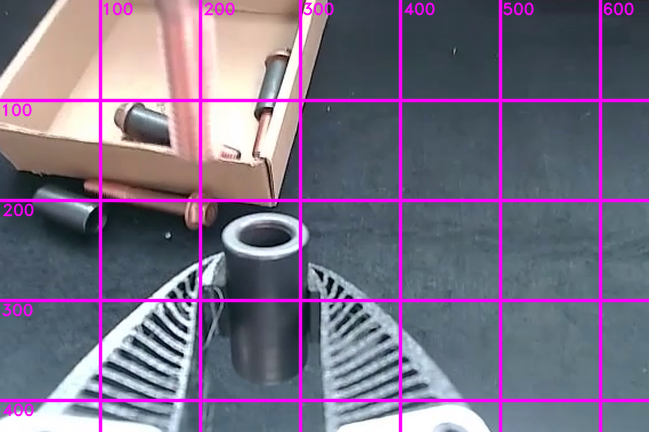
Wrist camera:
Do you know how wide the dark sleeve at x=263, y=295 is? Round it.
The width across the dark sleeve at x=263, y=295 works out to 2 centimeters.

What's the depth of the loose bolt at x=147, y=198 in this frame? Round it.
The image puts the loose bolt at x=147, y=198 at a depth of 27 centimeters.

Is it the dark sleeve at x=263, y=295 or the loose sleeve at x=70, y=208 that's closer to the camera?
Of the loose sleeve at x=70, y=208 and the dark sleeve at x=263, y=295, the one nearer the lens is the dark sleeve.

